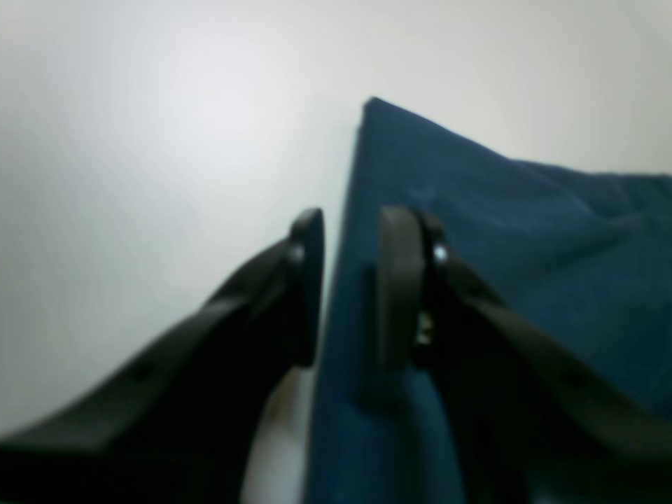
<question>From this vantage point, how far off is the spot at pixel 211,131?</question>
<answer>15.4cm</answer>
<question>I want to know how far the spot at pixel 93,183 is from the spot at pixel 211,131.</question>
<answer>4.6cm</answer>
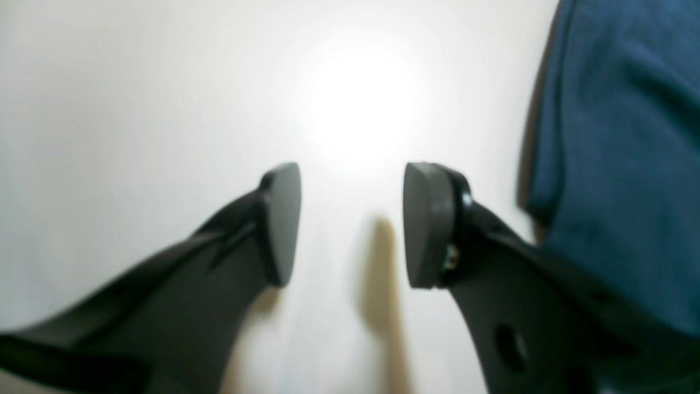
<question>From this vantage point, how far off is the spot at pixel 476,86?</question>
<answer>16.9cm</answer>
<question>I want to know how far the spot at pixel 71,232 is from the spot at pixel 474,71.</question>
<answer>22.1cm</answer>
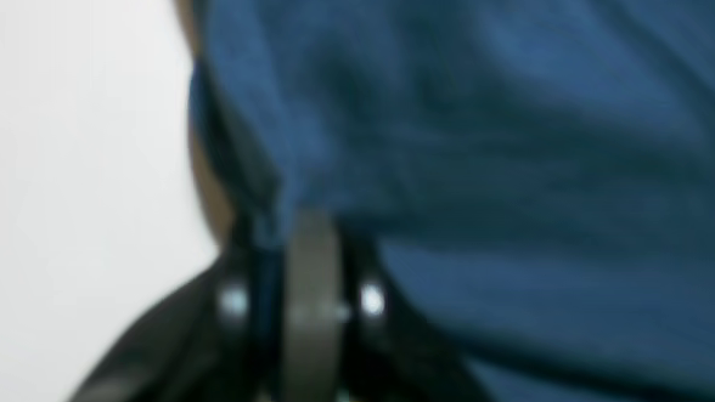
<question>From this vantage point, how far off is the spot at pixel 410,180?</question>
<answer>12.7cm</answer>
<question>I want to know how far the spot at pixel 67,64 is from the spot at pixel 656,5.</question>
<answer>11.1cm</answer>
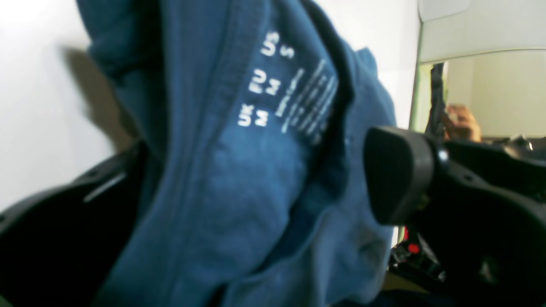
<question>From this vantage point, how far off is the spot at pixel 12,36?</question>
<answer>6.2cm</answer>
